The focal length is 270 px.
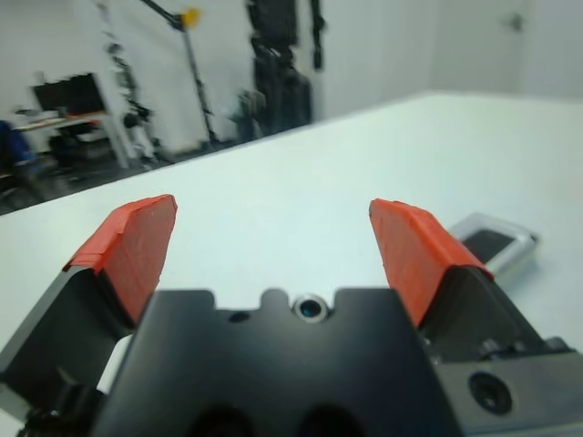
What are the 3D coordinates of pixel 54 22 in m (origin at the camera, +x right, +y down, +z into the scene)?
(-2.132, -2.005, 2.542)

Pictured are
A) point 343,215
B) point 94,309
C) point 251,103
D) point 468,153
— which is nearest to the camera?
point 94,309

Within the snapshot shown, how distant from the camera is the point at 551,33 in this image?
71.3 centimetres

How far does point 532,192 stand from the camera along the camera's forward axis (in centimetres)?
30.1

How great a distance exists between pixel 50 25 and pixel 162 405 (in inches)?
152.04

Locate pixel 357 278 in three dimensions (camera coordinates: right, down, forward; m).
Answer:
(0.069, 0.040, 0.230)

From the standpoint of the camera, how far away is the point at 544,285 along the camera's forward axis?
0.635 feet

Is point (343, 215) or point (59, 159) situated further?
point (59, 159)

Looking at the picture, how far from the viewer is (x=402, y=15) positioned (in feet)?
8.116

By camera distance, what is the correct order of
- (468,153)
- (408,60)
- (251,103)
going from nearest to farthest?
(468,153), (251,103), (408,60)

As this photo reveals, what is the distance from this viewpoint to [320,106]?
2699mm

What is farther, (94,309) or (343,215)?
(343,215)

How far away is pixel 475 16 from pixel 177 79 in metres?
2.577

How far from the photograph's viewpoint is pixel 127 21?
2239 mm

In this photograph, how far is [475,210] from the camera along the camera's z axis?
11.29 inches

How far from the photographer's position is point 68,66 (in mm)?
2730

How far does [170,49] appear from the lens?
2385mm

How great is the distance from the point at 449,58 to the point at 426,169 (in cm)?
298.3

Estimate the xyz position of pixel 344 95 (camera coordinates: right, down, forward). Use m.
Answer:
(0.682, -1.327, 2.692)

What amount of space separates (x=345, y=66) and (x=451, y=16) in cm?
99.7

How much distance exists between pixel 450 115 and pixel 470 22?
2.478m

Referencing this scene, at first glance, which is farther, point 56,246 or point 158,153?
point 158,153

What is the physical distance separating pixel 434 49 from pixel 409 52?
10.74 inches
